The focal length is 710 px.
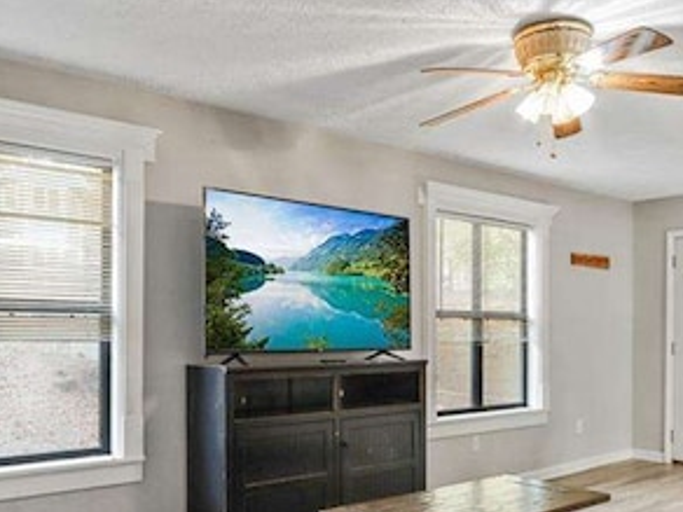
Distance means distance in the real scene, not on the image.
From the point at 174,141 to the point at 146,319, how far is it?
3.08 ft

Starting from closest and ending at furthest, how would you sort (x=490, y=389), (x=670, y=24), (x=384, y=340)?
(x=670, y=24) → (x=384, y=340) → (x=490, y=389)

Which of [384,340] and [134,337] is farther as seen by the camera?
[384,340]

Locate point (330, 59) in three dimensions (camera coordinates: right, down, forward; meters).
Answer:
(-0.04, -0.86, 3.30)

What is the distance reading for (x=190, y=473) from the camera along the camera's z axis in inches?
144

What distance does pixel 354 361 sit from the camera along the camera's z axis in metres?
4.26

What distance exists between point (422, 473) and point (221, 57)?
8.34 ft

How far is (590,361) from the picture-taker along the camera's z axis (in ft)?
19.6

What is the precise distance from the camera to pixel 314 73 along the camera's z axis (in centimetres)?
348

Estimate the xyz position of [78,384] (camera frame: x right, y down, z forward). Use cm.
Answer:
(-129, 64, 349)

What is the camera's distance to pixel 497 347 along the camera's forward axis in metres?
5.32

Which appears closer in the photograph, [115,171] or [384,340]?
[115,171]

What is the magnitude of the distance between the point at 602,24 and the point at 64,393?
2.89 meters

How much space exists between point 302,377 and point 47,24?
6.50ft

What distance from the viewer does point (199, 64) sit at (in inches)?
133

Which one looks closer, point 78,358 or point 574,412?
point 78,358

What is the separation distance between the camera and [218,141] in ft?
13.1

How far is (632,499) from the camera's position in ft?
15.4

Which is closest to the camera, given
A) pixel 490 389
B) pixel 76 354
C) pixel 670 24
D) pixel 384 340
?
pixel 670 24

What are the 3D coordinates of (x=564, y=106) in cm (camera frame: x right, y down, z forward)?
(91, -59, 293)

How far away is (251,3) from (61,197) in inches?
54.7

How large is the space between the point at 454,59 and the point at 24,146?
199 cm

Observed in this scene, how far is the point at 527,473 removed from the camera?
5.29 metres
